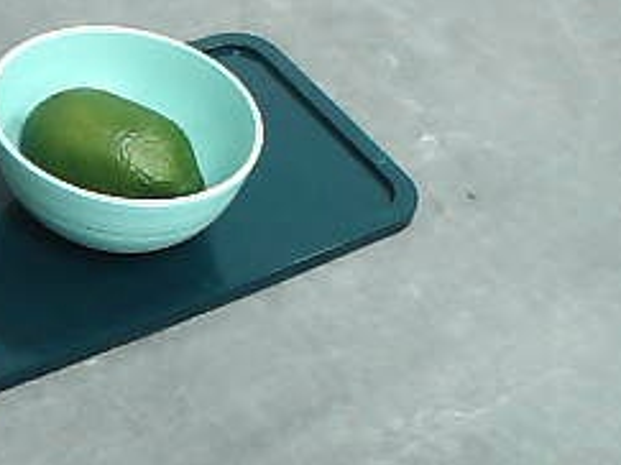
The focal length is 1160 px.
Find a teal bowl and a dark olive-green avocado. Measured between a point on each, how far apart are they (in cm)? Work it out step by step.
Teal bowl: pixel (200, 190), depth ~ 52.3 cm
Dark olive-green avocado: pixel (113, 144), depth ~ 50.3 cm
Gap across the image ~ 4.1 cm
Depth gap = 52.3 - 50.3 = 2.0 cm
Distance = sqrt(gap across the image**2 + depth gap**2) = sqrt(4.1**2 + 2.0**2) = 4.6 cm
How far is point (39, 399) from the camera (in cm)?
46.5
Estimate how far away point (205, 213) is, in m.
0.505
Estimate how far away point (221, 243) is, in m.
0.545
